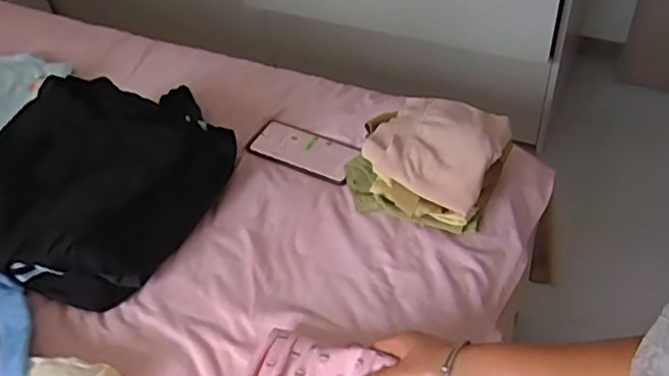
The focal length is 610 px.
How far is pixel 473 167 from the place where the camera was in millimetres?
765

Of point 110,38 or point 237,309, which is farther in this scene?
point 110,38

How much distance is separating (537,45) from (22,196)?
3.601ft

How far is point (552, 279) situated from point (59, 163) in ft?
2.691

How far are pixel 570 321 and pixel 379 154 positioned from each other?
562 mm

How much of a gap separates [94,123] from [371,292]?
15.44 inches

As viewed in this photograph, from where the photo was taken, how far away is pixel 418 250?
761 millimetres

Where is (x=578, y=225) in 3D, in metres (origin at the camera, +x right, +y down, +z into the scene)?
(0.472, 0.072, 1.142)

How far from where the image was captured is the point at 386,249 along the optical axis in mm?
763

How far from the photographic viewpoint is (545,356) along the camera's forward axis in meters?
0.483

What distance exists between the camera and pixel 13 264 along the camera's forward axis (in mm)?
749

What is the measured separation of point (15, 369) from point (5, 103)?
0.499m

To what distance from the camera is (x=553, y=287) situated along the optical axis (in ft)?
3.570

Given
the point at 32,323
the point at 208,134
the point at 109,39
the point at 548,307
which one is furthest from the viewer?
the point at 109,39

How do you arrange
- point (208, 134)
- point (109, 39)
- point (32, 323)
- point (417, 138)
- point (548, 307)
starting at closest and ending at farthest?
point (32, 323)
point (417, 138)
point (208, 134)
point (548, 307)
point (109, 39)

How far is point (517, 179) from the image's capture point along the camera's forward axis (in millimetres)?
858

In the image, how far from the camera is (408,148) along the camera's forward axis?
2.550 feet

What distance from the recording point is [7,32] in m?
1.237

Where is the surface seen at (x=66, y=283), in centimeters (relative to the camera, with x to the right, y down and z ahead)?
(-30.2, 10.9, 73.2)

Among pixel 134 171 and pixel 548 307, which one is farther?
pixel 548 307

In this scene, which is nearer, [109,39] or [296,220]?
[296,220]

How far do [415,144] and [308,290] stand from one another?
0.743 ft

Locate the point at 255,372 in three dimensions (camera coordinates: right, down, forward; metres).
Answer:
(-0.079, 0.189, 0.633)
